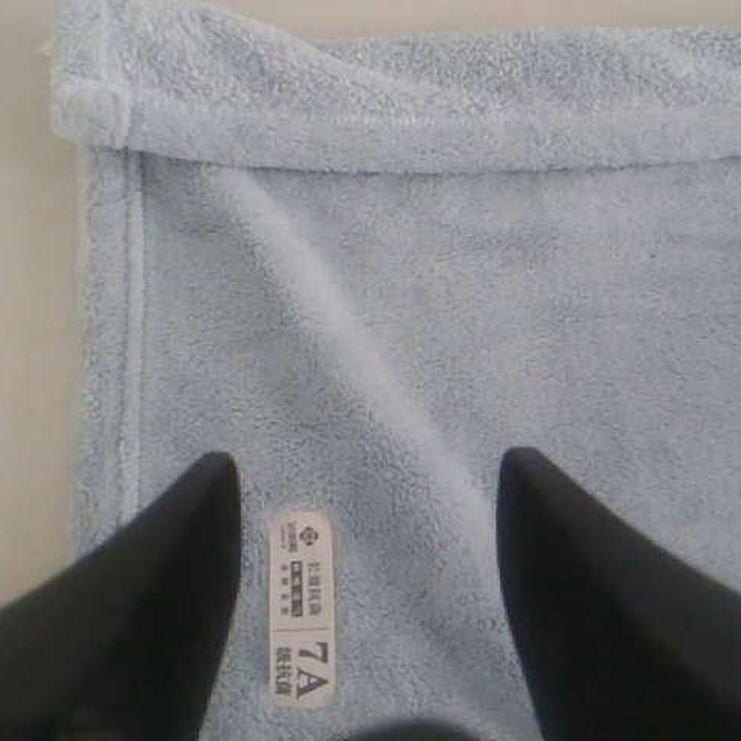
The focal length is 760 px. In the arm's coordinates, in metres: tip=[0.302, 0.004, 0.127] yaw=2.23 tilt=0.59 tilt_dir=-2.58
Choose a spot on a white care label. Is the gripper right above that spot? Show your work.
White care label: at (303, 610)
Going straight down, the gripper lands at: (347, 525)
Gap right in the picture ~ -0.014 m
Gap up in the picture ~ -0.026 m
Picture right, in the arm's axes = (cos(yaw), sin(yaw)) = (cos(2.23), sin(2.23)) = (-0.612, 0.790)
Picture up, in the arm's axes = (-sin(yaw), cos(yaw)) = (-0.790, -0.612)
Move = gap right * picture right + gap up * picture up = -0.014 * (-0.612, 0.790) + (-0.026) * (-0.790, -0.612) = (0.029, 0.005) m
Goal = tip + move = (0.302, 0.004) + (0.029, 0.005) = (0.331, 0.009) m
Distance to move = sqrt(0.029**2 + 0.005**2) = 0.029 m
Lined up (within 0.02 m)? 0.029 >= 0.02, so no
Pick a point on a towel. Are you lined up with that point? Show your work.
Towel: at (530, 309)
Going straight down, the gripper lands at: (347, 525)
Gap right in the picture ~ 0.064 m
Gap up in the picture ~ 0.074 m
Picture right, in the arm's axes = (cos(yaw), sin(yaw)) = (cos(2.23), sin(2.23)) = (-0.612, 0.790)
Picture up, in the arm's axes = (-sin(yaw), cos(yaw)) = (-0.790, -0.612)
Move = gap right * picture right + gap up * picture up = 0.064 * (-0.612, 0.790) + 0.074 * (-0.790, -0.612) = (-0.098, 0.005) m
Goal = tip + move = (0.302, 0.004) + (-0.098, 0.005) = (0.204, 0.009) m
Distance to move = sqrt((-0.098)**2 + 0.005**2) = 0.098 m
Lined up (within 0.02 m)? 0.098 >= 0.02, so no
